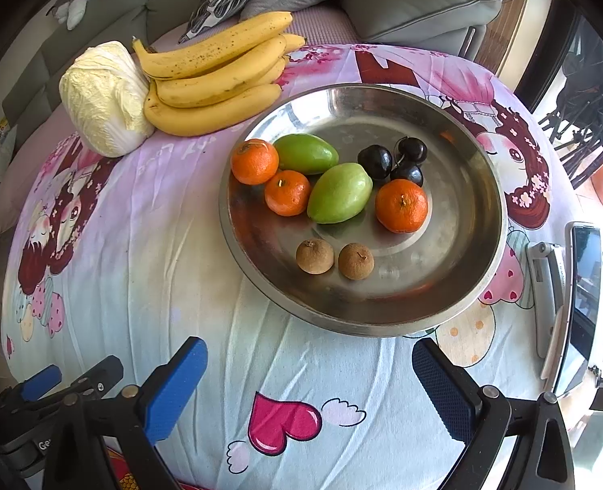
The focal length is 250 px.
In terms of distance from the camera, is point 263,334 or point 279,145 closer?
point 263,334

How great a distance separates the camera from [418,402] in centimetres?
13.6

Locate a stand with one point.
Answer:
(543, 305)

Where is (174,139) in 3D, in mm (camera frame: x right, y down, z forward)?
(-162, -137, 265)

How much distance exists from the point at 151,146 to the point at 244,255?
238 millimetres

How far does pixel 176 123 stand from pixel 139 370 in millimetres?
270

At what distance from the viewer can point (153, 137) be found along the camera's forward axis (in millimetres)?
276

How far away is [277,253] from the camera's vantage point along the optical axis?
192mm

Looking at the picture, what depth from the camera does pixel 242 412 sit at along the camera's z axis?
150 millimetres

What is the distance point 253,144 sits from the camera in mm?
175

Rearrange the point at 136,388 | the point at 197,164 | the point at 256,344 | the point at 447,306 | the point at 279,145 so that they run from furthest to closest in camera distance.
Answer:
the point at 197,164 > the point at 279,145 > the point at 256,344 > the point at 447,306 > the point at 136,388

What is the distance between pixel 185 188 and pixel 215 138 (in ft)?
0.232

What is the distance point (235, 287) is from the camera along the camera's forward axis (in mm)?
188

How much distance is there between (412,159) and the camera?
20.0 centimetres

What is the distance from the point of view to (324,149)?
7.70 inches

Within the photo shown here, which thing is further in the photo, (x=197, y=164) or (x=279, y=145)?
(x=197, y=164)

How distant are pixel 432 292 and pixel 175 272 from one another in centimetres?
21.4

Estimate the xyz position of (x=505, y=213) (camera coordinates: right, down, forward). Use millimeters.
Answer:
(164, -30, 149)
